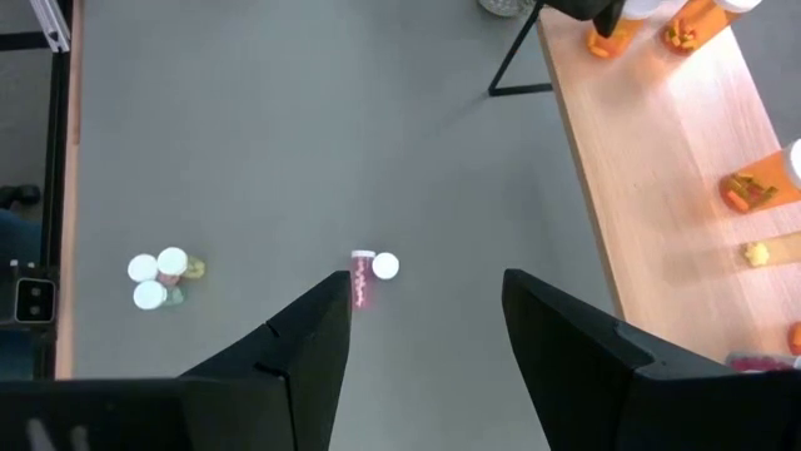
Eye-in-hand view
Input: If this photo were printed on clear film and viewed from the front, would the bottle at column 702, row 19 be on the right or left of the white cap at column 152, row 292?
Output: right
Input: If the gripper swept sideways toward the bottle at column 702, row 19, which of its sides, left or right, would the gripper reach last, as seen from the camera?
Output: right
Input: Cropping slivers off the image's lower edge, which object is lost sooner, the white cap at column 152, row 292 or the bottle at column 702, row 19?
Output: the white cap
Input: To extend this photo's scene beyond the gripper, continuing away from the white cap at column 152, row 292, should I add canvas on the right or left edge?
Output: right
